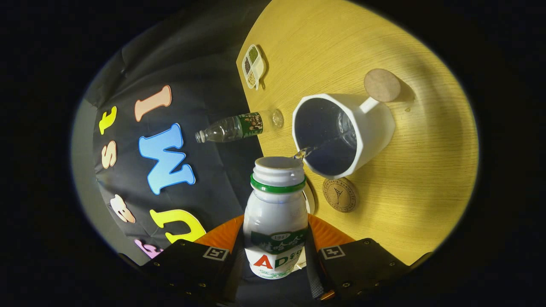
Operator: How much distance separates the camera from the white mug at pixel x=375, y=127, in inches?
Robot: Roughly 3.5 in.
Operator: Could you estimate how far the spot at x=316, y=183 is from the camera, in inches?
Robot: Estimated at 13.3 in.
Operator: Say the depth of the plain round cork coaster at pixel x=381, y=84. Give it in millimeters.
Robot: 44 mm, roughly.
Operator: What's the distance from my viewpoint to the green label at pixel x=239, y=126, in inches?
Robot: Its depth is about 11.6 in.
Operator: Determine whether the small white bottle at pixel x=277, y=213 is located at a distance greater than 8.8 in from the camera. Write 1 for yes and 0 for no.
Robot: 0
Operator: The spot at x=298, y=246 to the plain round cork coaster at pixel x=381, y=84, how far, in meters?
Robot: ~0.147 m
